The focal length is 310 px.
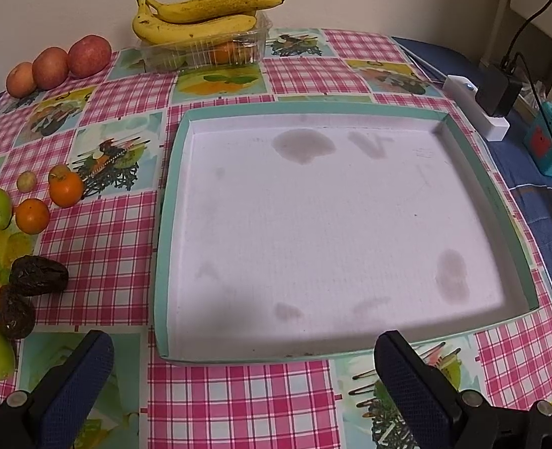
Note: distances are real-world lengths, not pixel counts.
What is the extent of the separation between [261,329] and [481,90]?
15.94 inches

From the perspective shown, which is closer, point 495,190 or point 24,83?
point 495,190

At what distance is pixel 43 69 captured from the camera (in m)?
0.36

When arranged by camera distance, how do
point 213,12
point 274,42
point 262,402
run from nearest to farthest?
point 262,402 → point 213,12 → point 274,42

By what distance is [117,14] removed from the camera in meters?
0.41

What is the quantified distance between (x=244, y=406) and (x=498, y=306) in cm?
22.0

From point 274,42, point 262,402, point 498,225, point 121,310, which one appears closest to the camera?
point 262,402

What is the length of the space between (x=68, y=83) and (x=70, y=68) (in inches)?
1.35

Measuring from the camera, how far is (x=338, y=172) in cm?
27.6

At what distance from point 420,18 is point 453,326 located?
58.1 centimetres

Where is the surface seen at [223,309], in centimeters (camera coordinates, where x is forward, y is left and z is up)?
(20.4, 3.5, -5.9)

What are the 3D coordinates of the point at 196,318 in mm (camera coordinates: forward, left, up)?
(199, 54, -64)

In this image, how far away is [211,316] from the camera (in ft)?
0.66

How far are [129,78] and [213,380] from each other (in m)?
0.42

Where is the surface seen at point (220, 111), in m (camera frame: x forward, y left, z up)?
(0.288, 0.053, 0.112)

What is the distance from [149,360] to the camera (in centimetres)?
18.2

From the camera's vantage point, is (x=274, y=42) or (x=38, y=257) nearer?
(x=38, y=257)

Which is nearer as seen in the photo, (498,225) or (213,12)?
(498,225)

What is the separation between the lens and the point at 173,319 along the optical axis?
0.20m

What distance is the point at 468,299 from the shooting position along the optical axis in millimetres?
211

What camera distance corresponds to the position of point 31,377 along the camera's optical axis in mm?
160

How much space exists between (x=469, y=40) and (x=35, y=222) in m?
0.83

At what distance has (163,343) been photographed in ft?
0.57
